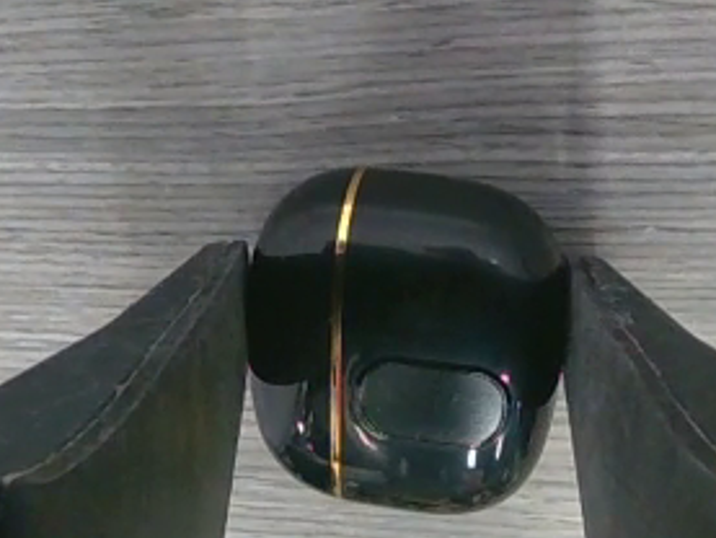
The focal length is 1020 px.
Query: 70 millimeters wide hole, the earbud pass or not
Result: Yes
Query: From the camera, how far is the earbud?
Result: Judging by eye, the earbud is 129 millimeters from the camera.
